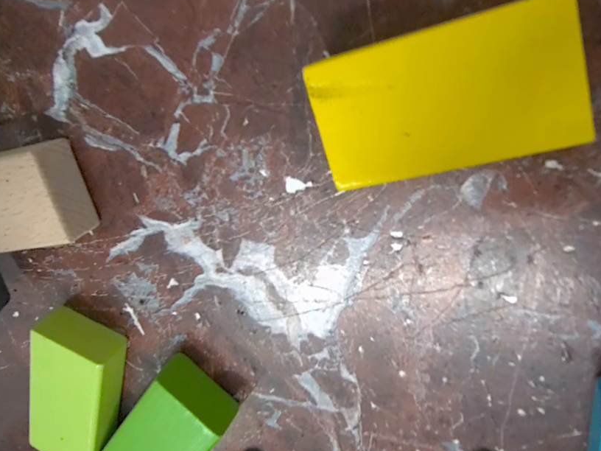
Q1. What's the span of the loose yellow block along its longest direction? Report lengths in meters. Roughly is fine.
A1. about 0.06 m

